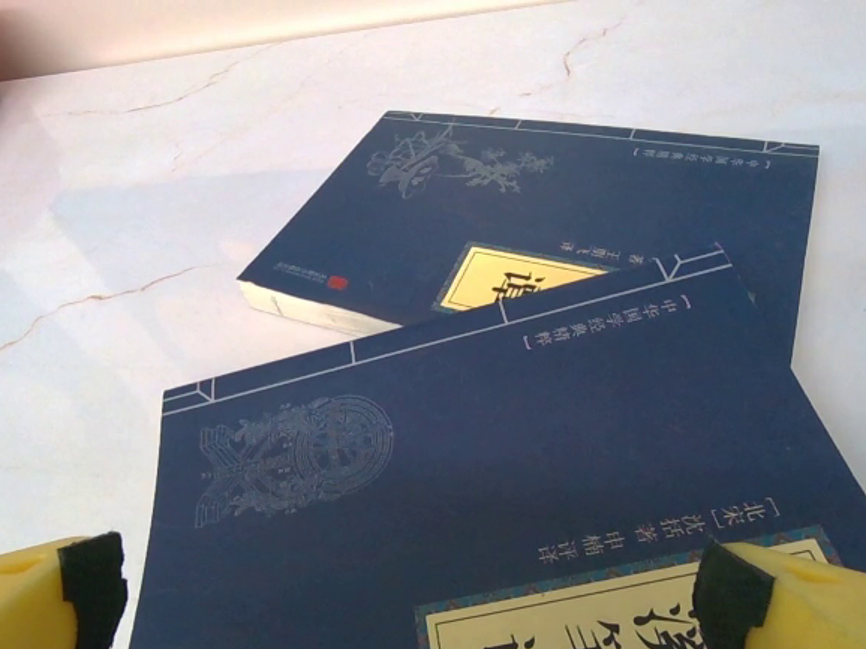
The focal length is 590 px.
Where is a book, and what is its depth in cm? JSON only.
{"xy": [451, 516], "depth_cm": 15.7}
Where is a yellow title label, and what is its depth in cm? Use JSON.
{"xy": [610, 648], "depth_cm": 13.2}
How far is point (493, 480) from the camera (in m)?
0.160
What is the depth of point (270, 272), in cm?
22.7
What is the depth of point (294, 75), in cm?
34.9
